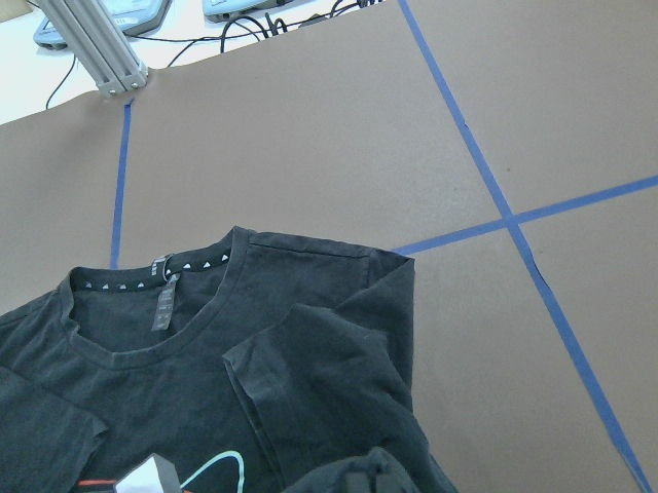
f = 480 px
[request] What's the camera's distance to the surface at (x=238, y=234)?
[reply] Roughly 18.7 in.
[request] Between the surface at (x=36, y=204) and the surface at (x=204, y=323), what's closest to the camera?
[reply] The surface at (x=204, y=323).
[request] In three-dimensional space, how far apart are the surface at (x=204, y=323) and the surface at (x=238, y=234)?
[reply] Roughly 3.7 in.
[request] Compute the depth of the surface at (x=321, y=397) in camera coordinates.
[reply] Roughly 14.9 in.
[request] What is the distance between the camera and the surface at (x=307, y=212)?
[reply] Roughly 19.2 in.
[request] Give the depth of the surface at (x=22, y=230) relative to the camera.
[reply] Roughly 22.4 in.
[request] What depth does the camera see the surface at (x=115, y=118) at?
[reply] Roughly 25.6 in.
